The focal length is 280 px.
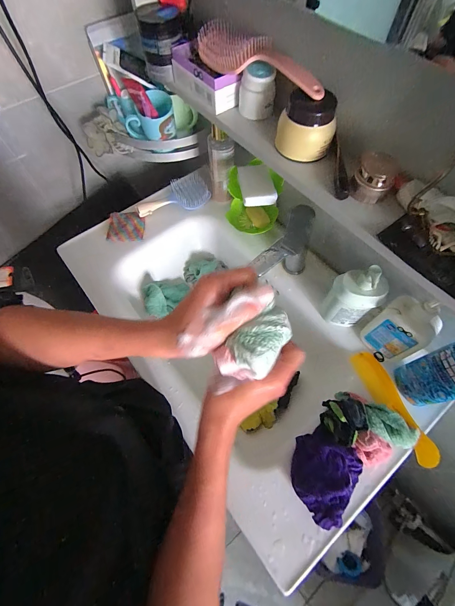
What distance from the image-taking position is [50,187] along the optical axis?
2.416ft

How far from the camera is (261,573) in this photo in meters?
1.02

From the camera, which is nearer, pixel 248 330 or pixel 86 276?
pixel 248 330

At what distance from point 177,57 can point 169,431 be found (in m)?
0.61

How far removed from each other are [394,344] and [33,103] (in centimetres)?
86.3

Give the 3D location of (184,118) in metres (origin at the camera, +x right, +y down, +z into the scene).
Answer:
(-0.102, -0.440, 0.662)

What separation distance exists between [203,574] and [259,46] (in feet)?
2.08

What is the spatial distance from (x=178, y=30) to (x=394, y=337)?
62.3 cm

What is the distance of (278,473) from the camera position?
0.47 metres

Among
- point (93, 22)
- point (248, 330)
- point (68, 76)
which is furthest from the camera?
point (68, 76)

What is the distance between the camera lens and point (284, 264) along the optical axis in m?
0.63

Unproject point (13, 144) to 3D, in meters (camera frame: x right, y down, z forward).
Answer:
(-0.481, -0.356, 0.627)

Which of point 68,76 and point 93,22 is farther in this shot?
point 68,76

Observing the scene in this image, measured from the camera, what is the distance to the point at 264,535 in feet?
1.40

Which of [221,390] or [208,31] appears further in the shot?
[208,31]

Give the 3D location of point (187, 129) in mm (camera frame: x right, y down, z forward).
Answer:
(-98, -429, 690)

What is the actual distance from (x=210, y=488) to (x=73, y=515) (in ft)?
0.50

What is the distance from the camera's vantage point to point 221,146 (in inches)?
22.95

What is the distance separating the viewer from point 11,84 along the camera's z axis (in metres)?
0.55

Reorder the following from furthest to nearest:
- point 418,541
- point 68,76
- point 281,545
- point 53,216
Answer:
point 418,541
point 53,216
point 68,76
point 281,545

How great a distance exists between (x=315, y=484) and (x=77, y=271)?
2.149ft

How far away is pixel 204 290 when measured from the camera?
265 mm

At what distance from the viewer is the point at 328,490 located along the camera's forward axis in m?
0.41
